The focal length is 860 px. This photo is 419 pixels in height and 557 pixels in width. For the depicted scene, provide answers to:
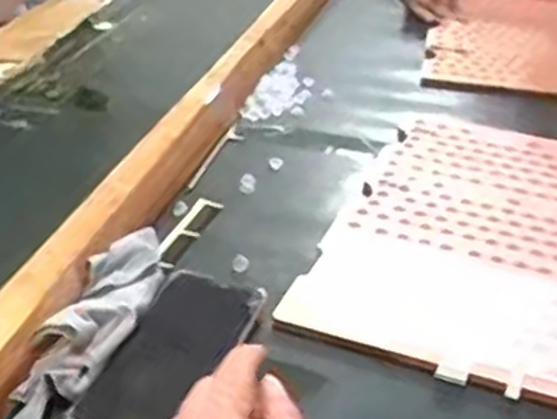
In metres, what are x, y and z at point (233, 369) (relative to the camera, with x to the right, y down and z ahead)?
(-0.023, 0.084, 0.453)

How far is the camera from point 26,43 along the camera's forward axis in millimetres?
1076

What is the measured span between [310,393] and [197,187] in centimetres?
24.8

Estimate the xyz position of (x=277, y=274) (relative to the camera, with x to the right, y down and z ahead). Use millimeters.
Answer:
(-1, 50, 664)

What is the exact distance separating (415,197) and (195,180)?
0.192 metres

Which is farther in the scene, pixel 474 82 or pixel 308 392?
pixel 474 82

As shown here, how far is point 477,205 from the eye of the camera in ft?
2.391

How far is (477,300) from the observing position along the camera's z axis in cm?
62.0

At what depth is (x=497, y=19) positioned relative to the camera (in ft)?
3.334

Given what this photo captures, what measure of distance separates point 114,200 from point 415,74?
1.364 feet

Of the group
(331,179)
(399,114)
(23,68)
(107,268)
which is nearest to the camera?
(107,268)

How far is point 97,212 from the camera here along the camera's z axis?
663mm

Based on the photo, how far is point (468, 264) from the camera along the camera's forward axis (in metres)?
0.660

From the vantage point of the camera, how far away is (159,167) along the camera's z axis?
73.5cm

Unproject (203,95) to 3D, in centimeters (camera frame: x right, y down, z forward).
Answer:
(-7.3, -11.1, 85.2)

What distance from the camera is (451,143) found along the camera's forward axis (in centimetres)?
81.3

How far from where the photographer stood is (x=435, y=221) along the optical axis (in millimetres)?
715

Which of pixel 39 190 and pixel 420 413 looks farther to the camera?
pixel 39 190

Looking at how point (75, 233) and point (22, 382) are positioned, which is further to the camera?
point (75, 233)

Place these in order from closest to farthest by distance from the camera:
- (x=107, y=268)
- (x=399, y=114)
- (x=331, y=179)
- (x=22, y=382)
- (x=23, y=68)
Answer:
1. (x=22, y=382)
2. (x=107, y=268)
3. (x=331, y=179)
4. (x=399, y=114)
5. (x=23, y=68)

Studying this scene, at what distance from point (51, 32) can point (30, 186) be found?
0.270 m

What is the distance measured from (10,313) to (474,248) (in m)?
0.350

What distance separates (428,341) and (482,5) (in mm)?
569
